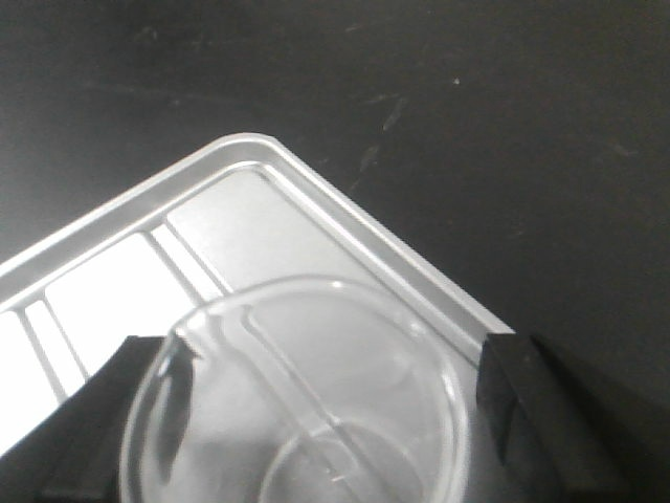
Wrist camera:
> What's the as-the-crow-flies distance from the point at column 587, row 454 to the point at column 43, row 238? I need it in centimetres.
about 17.9 cm
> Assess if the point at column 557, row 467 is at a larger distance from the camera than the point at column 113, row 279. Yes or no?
no
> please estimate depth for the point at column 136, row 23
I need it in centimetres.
about 28.2 cm
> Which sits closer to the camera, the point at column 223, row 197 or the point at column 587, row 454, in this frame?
the point at column 587, row 454
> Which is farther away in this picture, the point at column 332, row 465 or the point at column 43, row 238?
the point at column 43, row 238
